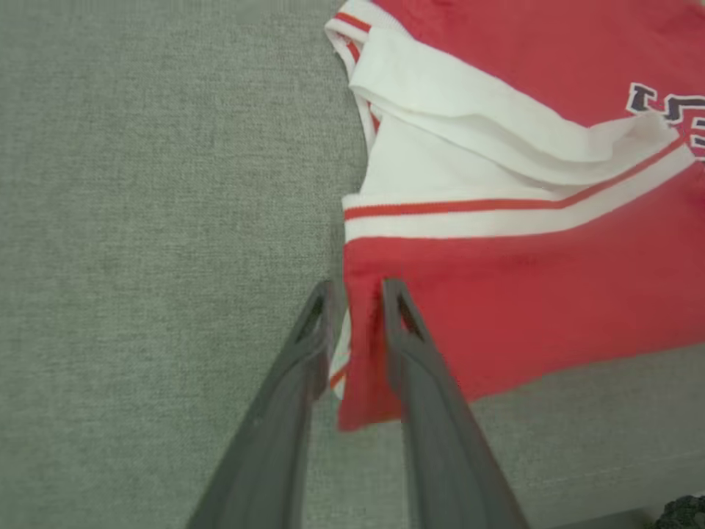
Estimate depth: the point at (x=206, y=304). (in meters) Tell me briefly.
Roughly 0.123 meters from the viewpoint.
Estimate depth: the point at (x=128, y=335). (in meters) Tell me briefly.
Roughly 0.116 meters from the viewpoint.
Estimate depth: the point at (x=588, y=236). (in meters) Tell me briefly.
Roughly 0.144 meters from the viewpoint.
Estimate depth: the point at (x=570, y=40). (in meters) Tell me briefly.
Roughly 0.183 meters from the viewpoint.
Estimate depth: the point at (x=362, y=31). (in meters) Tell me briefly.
Roughly 0.158 meters from the viewpoint.
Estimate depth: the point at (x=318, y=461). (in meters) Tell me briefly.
Roughly 0.116 meters from the viewpoint.
